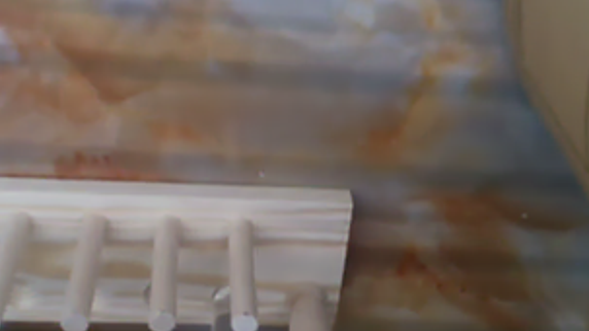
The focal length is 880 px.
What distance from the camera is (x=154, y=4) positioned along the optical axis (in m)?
0.318

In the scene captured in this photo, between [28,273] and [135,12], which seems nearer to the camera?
[135,12]

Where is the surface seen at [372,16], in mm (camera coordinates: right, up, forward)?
(28, 54, 328)

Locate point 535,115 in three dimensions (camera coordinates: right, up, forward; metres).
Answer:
(0.095, 0.019, 0.355)

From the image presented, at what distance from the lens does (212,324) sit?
1.207ft

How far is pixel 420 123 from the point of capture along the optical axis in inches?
13.83

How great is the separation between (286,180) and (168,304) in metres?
0.082

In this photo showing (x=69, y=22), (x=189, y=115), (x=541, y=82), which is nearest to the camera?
(x=541, y=82)

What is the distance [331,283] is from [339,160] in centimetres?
5.3

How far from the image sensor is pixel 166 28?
32.3 centimetres

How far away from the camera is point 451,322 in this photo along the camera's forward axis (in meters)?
0.402

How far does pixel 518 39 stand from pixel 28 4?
0.172 meters

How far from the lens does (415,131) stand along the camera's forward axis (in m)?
0.353

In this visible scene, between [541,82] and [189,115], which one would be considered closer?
[541,82]

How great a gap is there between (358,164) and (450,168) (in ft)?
0.125

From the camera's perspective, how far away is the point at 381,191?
36.5 centimetres

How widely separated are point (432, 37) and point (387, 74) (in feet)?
0.070

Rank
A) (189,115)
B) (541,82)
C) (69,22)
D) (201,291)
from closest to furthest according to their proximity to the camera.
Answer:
(541,82) < (69,22) < (189,115) < (201,291)

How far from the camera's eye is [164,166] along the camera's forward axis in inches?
13.75

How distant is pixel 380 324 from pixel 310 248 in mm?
64

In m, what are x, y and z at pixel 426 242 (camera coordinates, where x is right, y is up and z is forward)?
(0.057, -0.033, 0.379)

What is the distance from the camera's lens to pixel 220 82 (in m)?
0.335

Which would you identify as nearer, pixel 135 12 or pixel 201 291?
pixel 135 12
